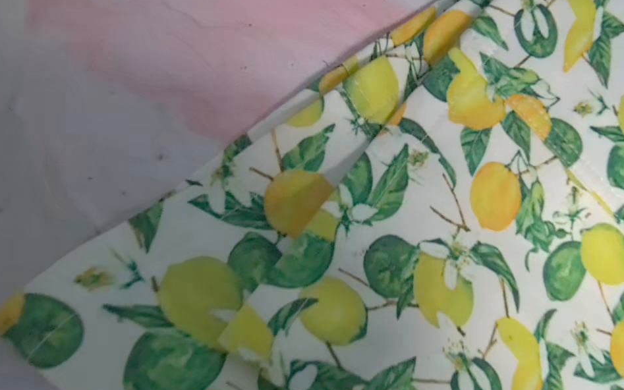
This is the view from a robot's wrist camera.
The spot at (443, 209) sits 14.9 centimetres from the camera.
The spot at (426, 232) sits 14.7 centimetres from the camera.
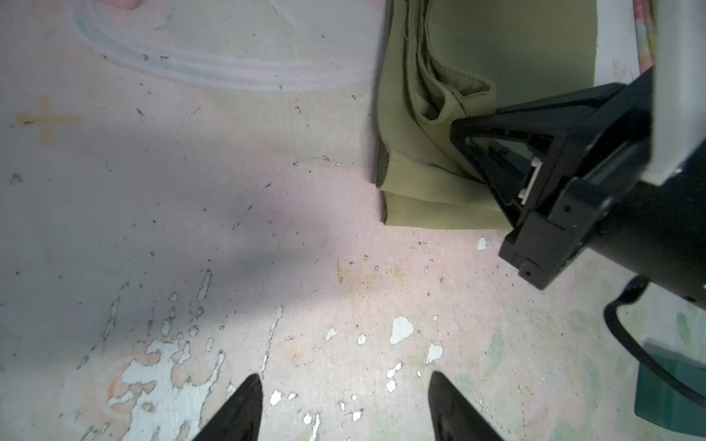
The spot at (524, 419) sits 22.8 centimetres from the camera.
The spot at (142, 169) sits 13.4 centimetres from the camera.
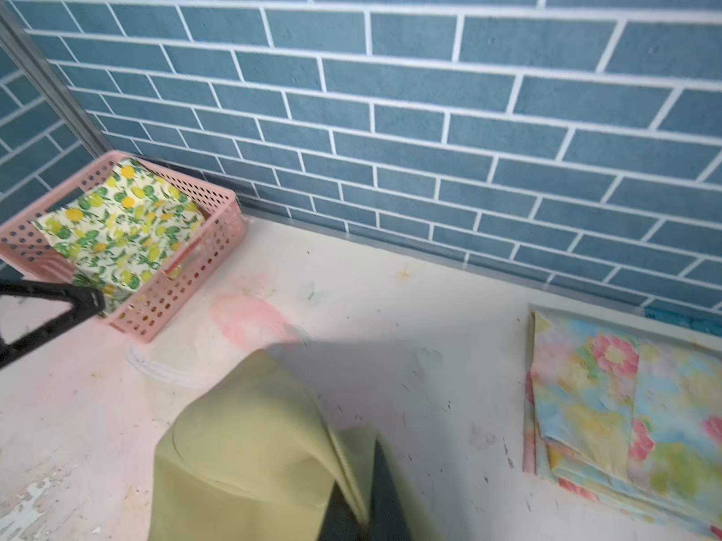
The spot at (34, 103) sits 57.0 centimetres from the camera.
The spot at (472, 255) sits 50.0 centimetres from the camera.
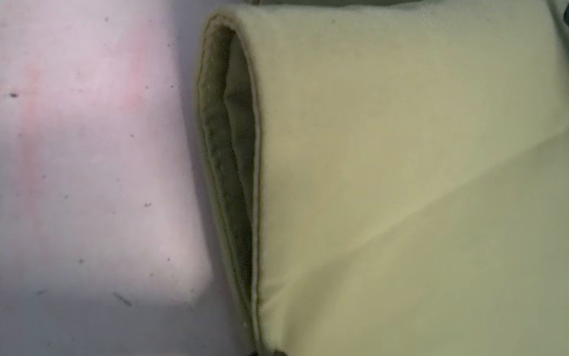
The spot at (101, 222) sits 8.6 centimetres from the camera.
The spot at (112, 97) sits 8.9 centimetres from the camera.
